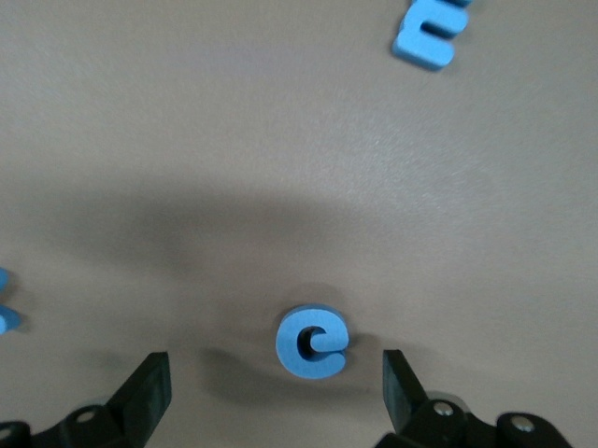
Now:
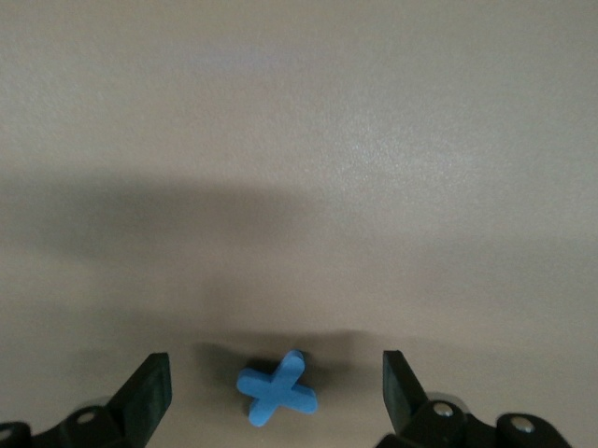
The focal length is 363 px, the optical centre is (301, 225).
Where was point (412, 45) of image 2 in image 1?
out of view
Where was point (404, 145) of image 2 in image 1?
[122, 62]
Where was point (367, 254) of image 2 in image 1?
[79, 172]
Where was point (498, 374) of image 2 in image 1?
[218, 323]
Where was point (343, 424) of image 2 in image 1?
[47, 352]
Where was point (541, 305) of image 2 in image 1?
[269, 252]
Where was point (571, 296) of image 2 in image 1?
[304, 246]
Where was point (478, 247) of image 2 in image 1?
[199, 179]
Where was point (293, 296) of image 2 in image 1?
[1, 207]
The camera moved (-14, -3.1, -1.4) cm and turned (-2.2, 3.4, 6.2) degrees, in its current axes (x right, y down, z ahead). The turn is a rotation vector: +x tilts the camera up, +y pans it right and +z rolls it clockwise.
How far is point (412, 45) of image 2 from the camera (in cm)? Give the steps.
Same point in image 1: out of view, so can't triangulate
Depth by eye ≈ 15.7 cm
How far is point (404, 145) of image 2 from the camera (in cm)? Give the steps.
Same point in image 1: (122, 62)
Lens distortion: small
Corrected for the turn = (122, 62) rotated by (2.2, -3.4, -6.2) degrees = (72, 62)
Disparity in x = 72 − 404 = -332 px
Pixels from centre = 72 − 301 = -229 px
Depth = (focal length × move right − pixels from centre × move ahead) ÷ disparity = (363 × (-14) − (-229) × (-1.4)) ÷ (-332) = (-5082 − 320.6) ÷ (-332) = -5402.6 ÷ (-332) = 16.3 cm
